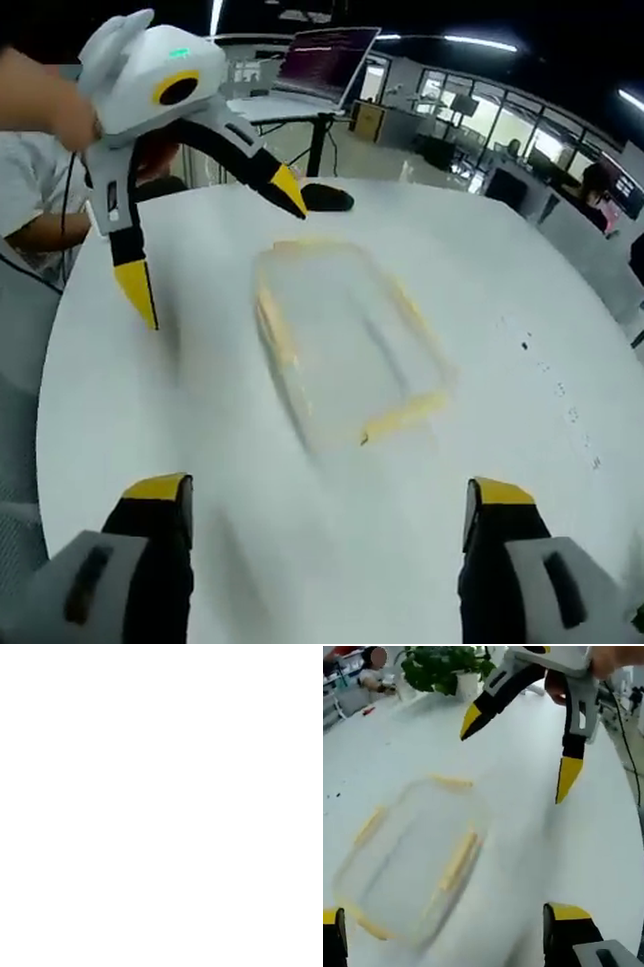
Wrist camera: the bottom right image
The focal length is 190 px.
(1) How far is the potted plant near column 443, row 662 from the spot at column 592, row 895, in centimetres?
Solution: 69.1 cm.
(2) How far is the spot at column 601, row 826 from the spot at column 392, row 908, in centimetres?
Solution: 31.4 cm.
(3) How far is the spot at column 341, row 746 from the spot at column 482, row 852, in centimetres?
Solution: 61.9 cm.
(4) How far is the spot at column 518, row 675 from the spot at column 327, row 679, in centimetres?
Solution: 511.9 cm.
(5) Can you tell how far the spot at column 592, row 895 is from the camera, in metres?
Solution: 0.191 m.
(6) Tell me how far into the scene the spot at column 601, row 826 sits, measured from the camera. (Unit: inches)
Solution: 10.2 in.
